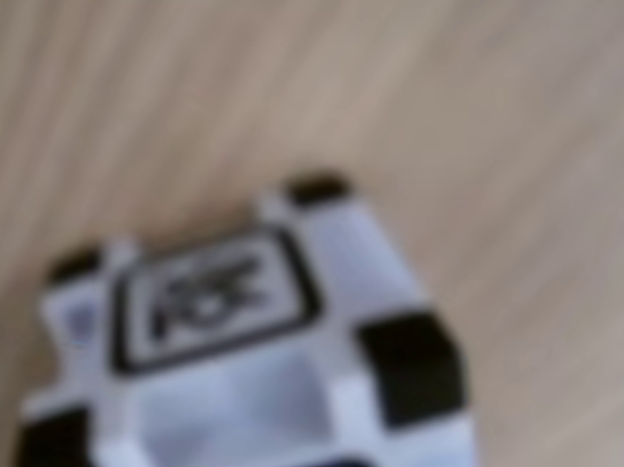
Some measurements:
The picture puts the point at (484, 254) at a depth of 13.5 centimetres.
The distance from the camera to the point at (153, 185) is 12.2 centimetres.
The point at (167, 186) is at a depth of 12.3 centimetres.
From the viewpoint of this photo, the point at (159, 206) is 12.4 centimetres away.
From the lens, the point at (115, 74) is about 11.5 centimetres away.
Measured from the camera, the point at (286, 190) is 12.5 centimetres away.
